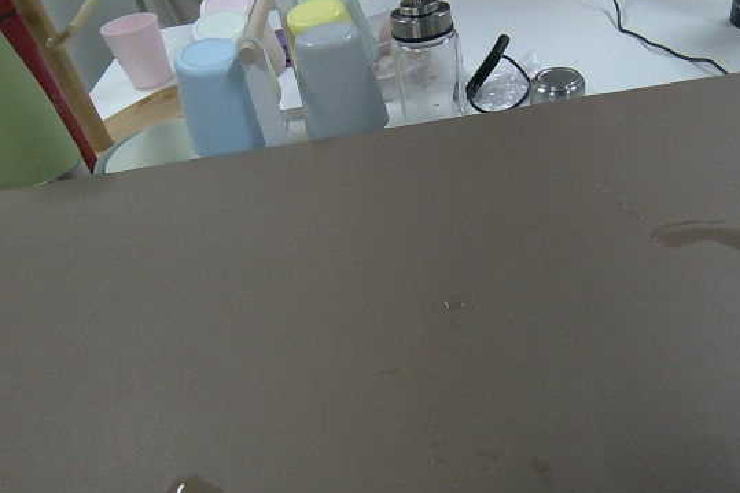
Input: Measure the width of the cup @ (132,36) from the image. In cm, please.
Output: It's about 6.2 cm across.
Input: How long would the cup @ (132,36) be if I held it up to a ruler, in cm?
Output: Estimated 10.0 cm.
